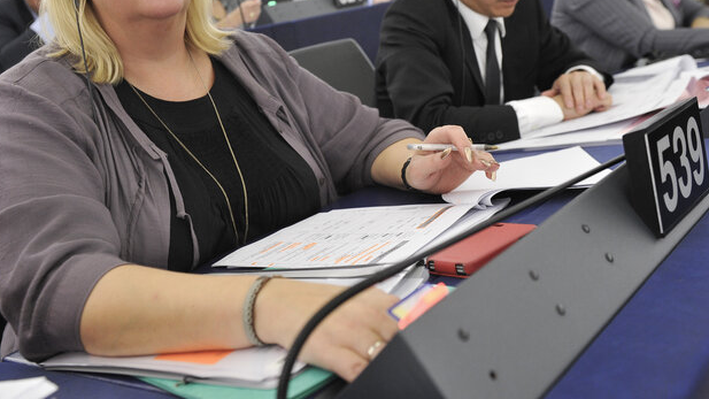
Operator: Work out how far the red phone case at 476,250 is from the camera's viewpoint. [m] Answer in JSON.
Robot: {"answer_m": 1.15}
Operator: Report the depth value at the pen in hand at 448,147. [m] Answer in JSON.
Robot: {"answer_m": 1.40}
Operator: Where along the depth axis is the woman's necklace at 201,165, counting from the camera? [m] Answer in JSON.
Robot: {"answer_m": 1.47}
